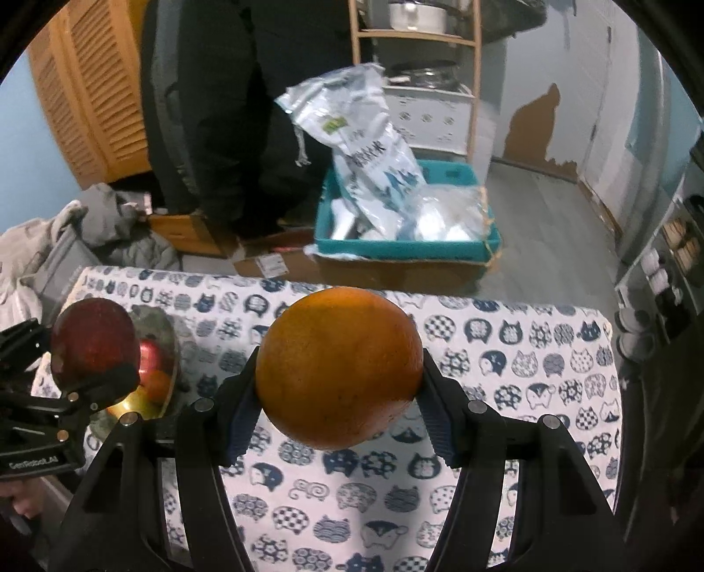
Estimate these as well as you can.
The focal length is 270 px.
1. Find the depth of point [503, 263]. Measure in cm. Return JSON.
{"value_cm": 87.7}
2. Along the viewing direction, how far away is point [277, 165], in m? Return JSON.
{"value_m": 0.578}
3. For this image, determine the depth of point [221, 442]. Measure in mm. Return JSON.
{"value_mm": 61}
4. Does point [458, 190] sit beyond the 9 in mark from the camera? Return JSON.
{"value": true}
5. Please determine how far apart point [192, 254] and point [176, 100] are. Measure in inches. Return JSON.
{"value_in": 28.8}
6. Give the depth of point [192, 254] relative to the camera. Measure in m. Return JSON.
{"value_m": 1.019}
